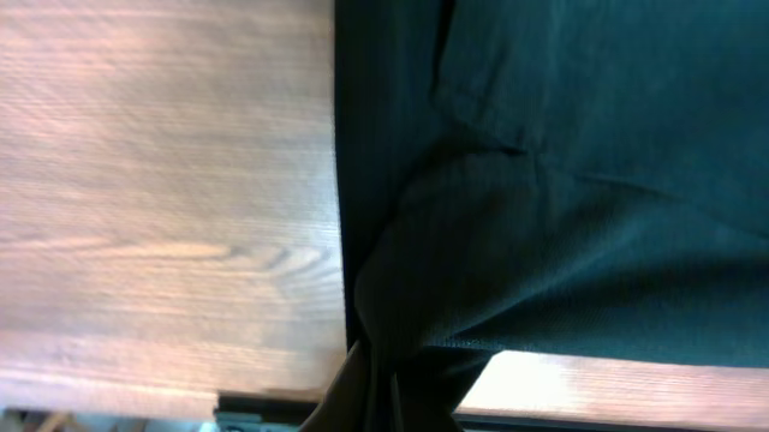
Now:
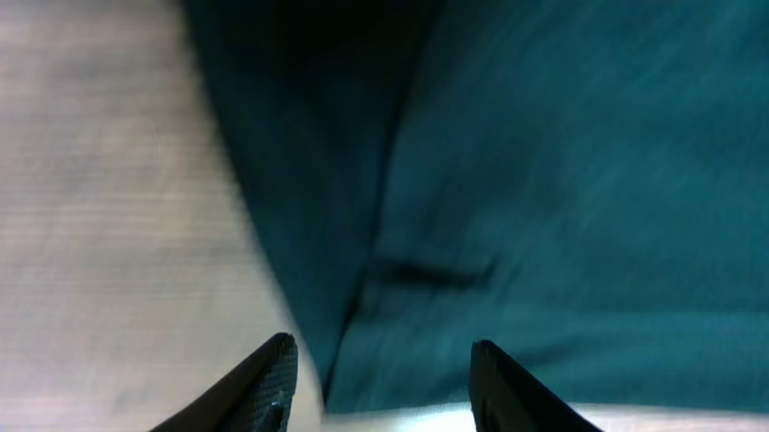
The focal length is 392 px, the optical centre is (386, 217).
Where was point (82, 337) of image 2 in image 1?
[225, 200]
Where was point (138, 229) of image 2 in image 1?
[285, 127]
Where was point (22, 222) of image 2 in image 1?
[224, 118]
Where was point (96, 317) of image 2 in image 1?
[239, 185]
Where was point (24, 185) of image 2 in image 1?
[235, 96]
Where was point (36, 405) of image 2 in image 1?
[174, 255]
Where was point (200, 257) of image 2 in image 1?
[313, 146]
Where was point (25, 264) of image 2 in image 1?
[214, 145]
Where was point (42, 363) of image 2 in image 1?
[193, 219]
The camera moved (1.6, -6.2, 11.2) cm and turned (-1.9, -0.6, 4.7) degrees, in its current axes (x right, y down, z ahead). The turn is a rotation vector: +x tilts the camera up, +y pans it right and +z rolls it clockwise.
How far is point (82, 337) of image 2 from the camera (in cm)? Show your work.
Match in image 1: (225, 200)
Lens distortion: small
Corrected for the turn = (225, 200) rotated by (1.9, 0.6, -4.7) degrees = (228, 200)
Shift in x = 228 - 82 = 146 px
Pixels from centre = 228 - 386 = -158 px
Depth = (focal length * move right - pixels from centre * move ahead) / shift = (392 * 1.6 - (-158) * 11.2) / 146 = (627.2 - (-1769.6)) / 146 = 2396.8 / 146 = 16.4 cm
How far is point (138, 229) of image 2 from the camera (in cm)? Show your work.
Match in image 1: (285, 127)
Lens distortion: small
Corrected for the turn = (285, 127) rotated by (1.9, 0.6, -4.7) degrees = (281, 122)
Shift in x = 281 - 138 = 143 px
Pixels from centre = 281 - 386 = -105 px
Depth = (focal length * move right - pixels from centre * move ahead) / shift = (392 * 1.6 - (-105) * 11.2) / 143 = (627.2 - (-1176)) / 143 = 1803.2 / 143 = 12.6 cm
